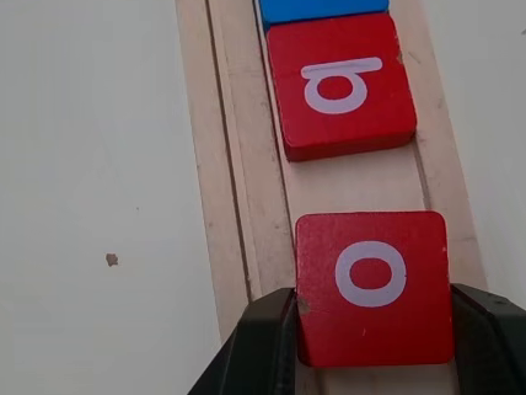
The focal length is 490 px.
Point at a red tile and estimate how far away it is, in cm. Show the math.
Location: (372, 288)
Edges: (296, 291), (449, 286)
Size in pixels = √((449 − 296)² + (291 − 286)²) = 153 px
Actual size ≈ 2.9 cm
Distance = focal length × actual size ÷ size in pixels = 490 × 2.9 ÷ 153 = 9.3 cm
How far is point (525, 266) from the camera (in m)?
0.13
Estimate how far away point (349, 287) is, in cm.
9.3
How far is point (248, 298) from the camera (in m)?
0.12
